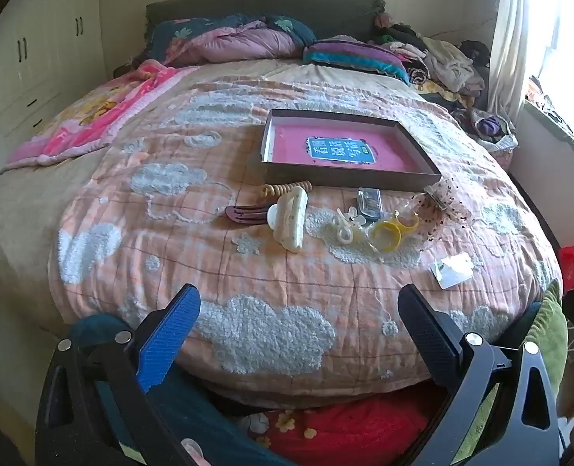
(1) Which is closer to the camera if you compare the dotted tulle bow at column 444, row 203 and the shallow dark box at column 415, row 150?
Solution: dotted tulle bow
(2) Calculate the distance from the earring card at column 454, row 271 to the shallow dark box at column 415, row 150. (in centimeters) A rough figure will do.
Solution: 28
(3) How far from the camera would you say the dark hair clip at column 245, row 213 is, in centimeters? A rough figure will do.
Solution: 31
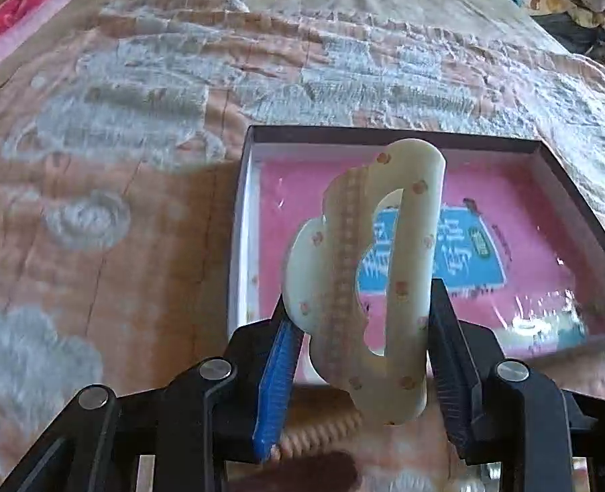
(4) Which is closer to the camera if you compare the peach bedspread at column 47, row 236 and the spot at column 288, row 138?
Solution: peach bedspread at column 47, row 236
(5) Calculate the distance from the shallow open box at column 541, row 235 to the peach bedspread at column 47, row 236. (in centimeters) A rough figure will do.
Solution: 43
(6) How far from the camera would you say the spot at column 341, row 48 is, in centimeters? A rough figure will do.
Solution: 54
